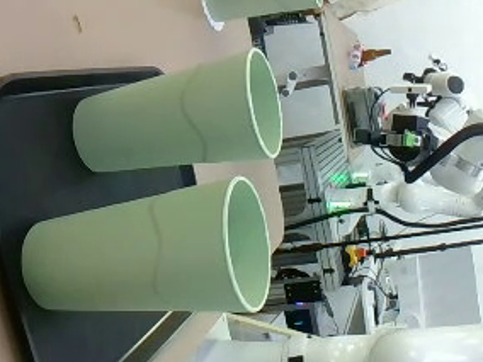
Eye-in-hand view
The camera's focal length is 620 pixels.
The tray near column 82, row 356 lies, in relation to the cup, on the left side of it in the image.
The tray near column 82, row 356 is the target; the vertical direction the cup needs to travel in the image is down.
